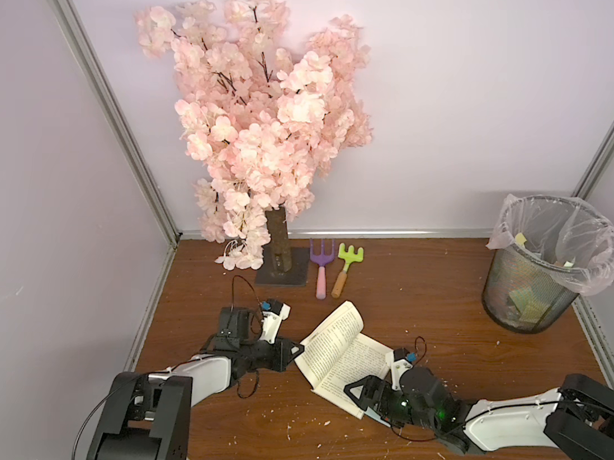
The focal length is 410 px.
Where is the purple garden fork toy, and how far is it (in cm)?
(321, 260), 116.9 cm
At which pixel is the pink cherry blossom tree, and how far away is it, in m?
(260, 121), 0.688 m
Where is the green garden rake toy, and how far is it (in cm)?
(348, 256), 118.4 cm
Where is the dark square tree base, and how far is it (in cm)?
(297, 274), 114.6 cm
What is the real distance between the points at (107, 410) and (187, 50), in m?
0.578
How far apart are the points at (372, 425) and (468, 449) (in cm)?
25.8
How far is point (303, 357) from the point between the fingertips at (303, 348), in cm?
2.2
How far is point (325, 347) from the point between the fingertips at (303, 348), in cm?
5.2
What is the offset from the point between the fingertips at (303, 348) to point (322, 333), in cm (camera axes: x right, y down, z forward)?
4.5, -3.2, 0.6
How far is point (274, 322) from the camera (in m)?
0.863
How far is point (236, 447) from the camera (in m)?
0.849
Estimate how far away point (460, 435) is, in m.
0.645
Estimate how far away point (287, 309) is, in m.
0.884
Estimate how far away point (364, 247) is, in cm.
117.9
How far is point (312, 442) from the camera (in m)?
0.853
